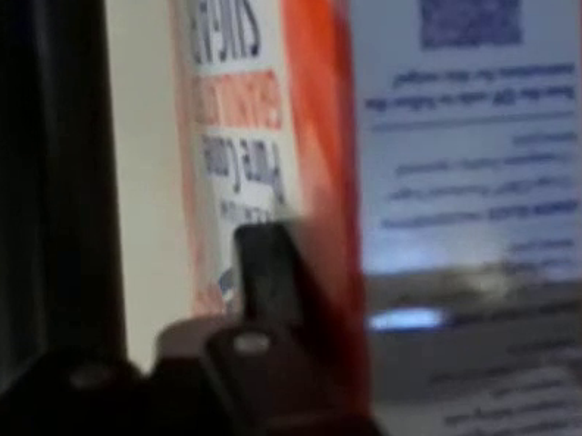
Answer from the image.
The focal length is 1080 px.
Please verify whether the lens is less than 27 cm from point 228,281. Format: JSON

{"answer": true}

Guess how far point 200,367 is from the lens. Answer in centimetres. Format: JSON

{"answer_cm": 12.6}

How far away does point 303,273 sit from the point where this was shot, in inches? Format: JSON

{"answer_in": 5.8}

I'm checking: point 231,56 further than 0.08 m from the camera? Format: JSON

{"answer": true}

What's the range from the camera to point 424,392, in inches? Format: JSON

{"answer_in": 5.4}

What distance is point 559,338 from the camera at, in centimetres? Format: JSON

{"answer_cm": 14.1}

